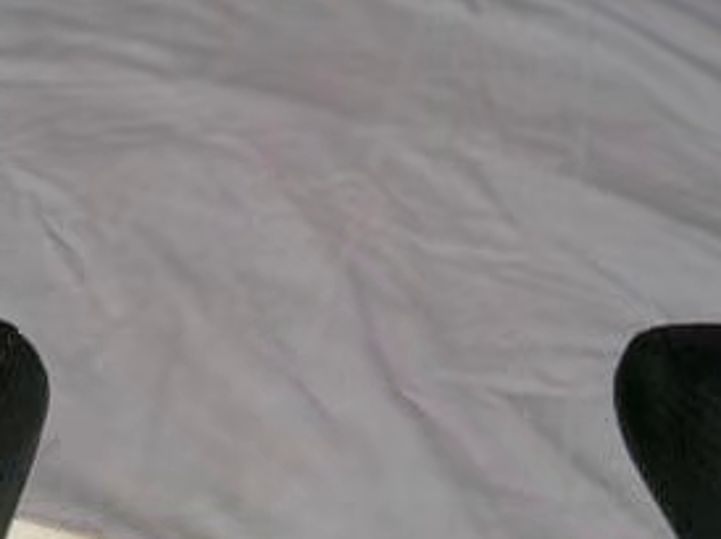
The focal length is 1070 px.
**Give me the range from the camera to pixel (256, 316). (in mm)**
489

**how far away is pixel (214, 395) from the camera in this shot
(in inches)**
17.6

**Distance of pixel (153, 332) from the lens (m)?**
0.472

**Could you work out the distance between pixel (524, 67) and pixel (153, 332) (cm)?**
33.9

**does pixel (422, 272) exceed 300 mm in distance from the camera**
yes

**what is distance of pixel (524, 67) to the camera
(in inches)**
27.5

